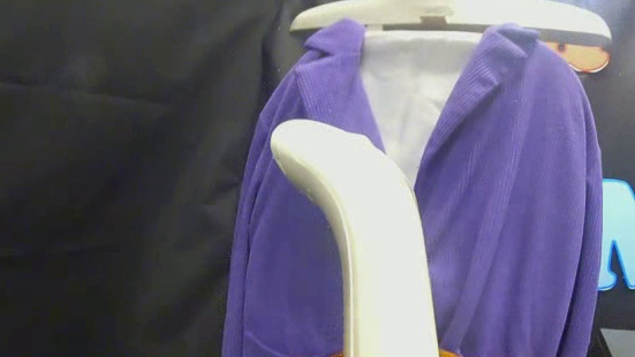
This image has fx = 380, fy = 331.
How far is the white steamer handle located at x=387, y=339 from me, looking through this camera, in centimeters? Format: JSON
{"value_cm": 10.3}
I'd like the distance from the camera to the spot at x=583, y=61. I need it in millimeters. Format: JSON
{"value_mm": 740}
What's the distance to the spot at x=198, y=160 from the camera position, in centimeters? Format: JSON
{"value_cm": 93.9}
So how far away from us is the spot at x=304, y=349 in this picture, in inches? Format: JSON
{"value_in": 13.5}
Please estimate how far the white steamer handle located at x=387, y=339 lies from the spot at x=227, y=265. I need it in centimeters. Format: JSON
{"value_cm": 89.2}
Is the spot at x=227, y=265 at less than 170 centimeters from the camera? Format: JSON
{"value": true}
